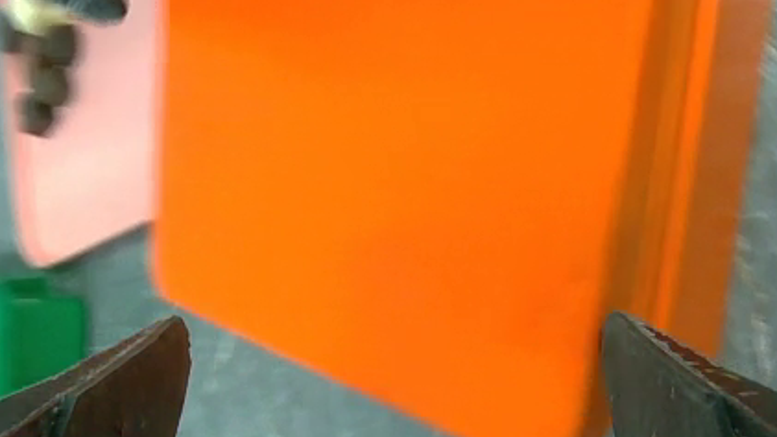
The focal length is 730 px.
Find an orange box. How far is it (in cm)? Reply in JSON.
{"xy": [467, 23], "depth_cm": 18.0}
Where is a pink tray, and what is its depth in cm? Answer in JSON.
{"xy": [82, 183], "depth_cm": 45.4}
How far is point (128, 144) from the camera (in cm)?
41.6
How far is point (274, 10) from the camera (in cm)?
23.0
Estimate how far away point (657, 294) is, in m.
0.17
